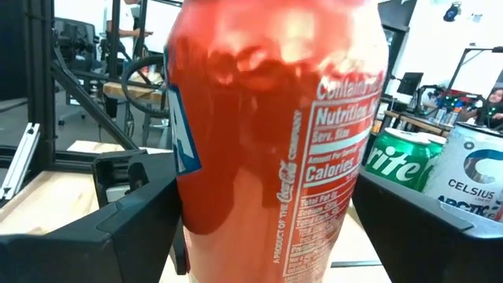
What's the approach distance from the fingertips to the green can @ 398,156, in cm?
I'd say 18.6 cm.

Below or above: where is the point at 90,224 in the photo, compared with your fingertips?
In the photo, the point at 90,224 is below the fingertips.

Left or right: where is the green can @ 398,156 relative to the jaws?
Looks like right.

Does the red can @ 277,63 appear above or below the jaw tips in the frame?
In the frame, the red can @ 277,63 is above the jaw tips.

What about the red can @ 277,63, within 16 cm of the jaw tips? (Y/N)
Y

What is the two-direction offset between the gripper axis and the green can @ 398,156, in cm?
Move 16.9 cm right and 7.3 cm down.

